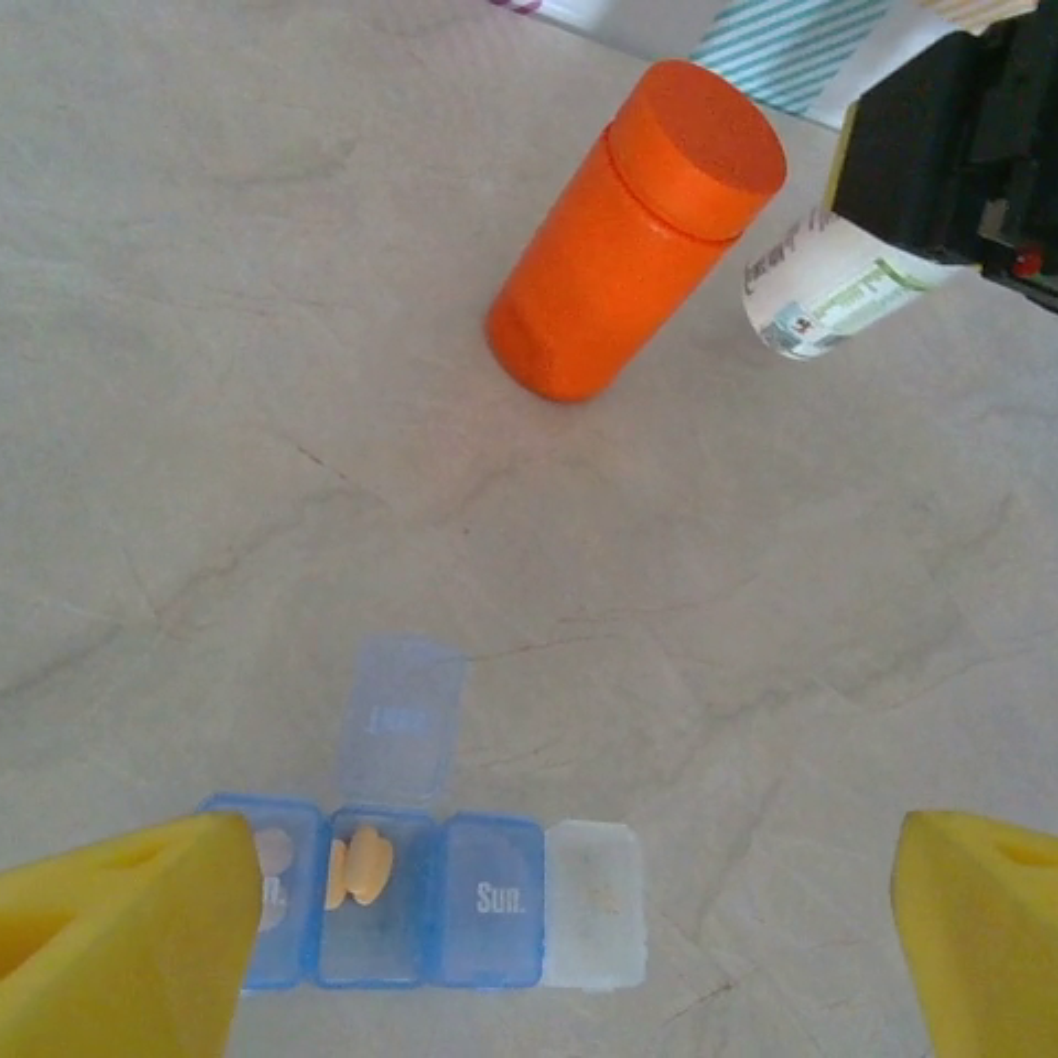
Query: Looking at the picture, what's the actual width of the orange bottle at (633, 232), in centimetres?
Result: 5.0 cm
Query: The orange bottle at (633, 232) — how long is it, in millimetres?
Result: 117 mm
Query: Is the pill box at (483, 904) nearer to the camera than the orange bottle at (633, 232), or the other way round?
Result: the pill box
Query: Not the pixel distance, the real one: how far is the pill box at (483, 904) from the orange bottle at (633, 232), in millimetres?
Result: 186 mm
